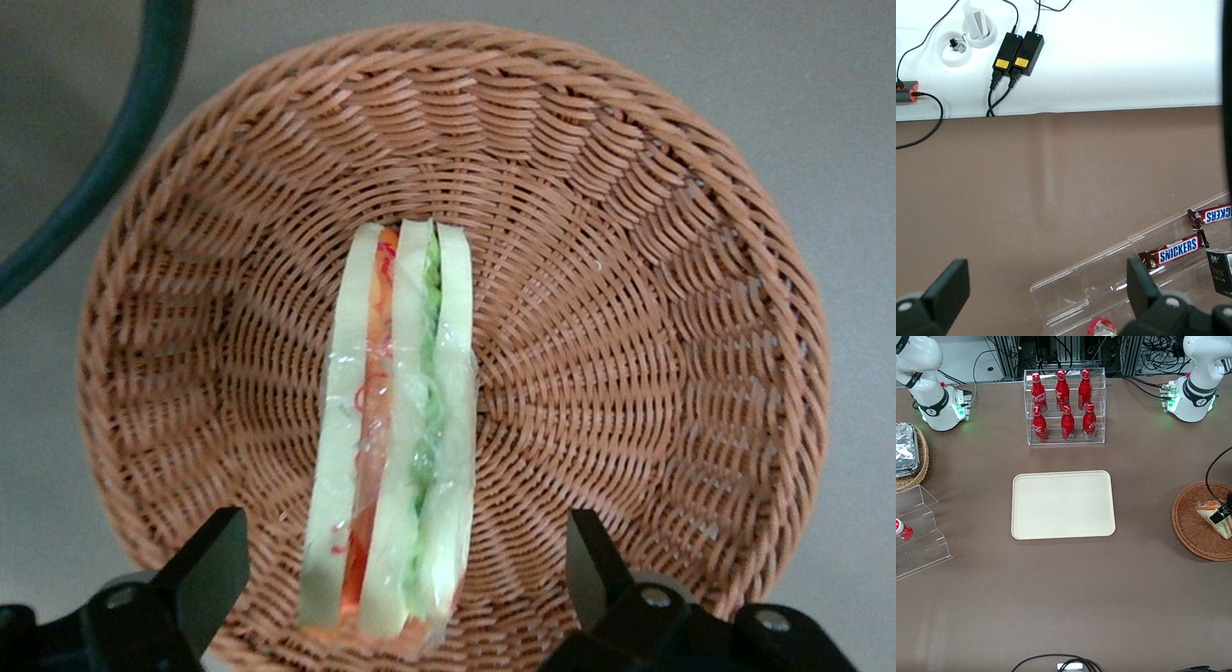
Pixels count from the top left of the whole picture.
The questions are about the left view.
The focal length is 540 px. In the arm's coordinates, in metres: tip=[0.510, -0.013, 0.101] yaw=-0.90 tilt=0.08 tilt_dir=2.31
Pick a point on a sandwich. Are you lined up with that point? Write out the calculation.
Sandwich: pixel (401, 449)
Where the gripper would land: (412, 517)
Error right in the image ≈ -0.004 m
Error up in the image ≈ 0.020 m
Image right, in the arm's axes = (cos(yaw), sin(yaw)) = (cos(-0.90), sin(-0.90)) = (0.622, -0.783)
Image up, in the arm's axes = (-sin(yaw), cos(yaw)) = (0.783, 0.622)
Move = error right × image right + error up × image up = -0.004 × (0.622, -0.783) + 0.020 × (0.783, 0.622) = (0.013, 0.016) m
New position = tip + move = (0.510, -0.013) + (0.013, 0.016) = (0.523, 0.003) m
Length of the move = √(0.013² + 0.016²) = 0.021 m
Lined up (within 0.02 m)? 0.021 ≥ 0.02, so no
